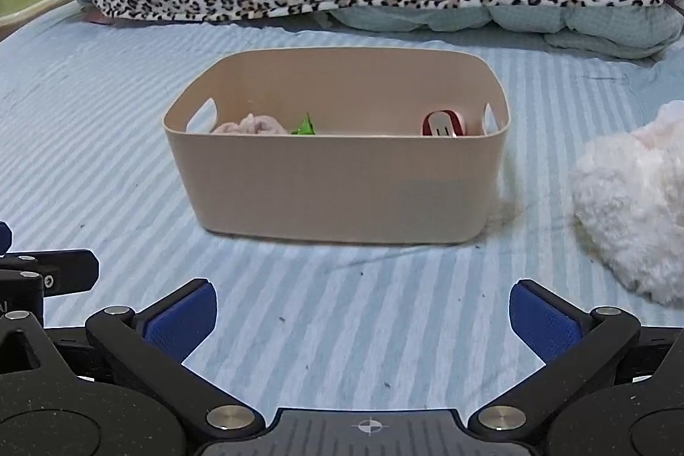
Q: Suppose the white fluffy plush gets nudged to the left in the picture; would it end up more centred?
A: Yes
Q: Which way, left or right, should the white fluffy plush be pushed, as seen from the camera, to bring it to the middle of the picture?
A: Left
